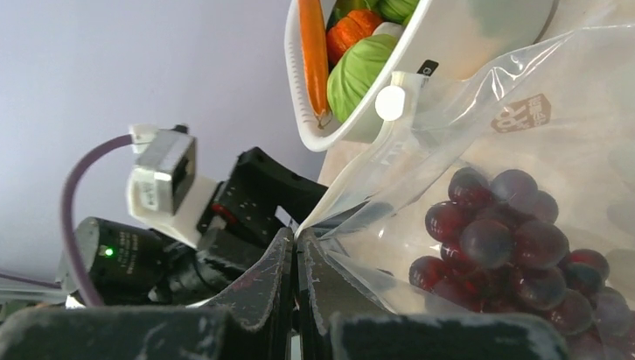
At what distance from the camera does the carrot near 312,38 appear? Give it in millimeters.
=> 434 mm
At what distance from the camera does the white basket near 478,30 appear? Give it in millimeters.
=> 317 mm
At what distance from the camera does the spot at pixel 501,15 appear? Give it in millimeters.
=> 316 mm
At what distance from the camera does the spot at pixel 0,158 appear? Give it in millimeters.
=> 625 mm
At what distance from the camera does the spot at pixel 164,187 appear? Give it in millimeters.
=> 223 mm
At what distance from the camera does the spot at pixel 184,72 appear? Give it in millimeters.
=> 659 mm
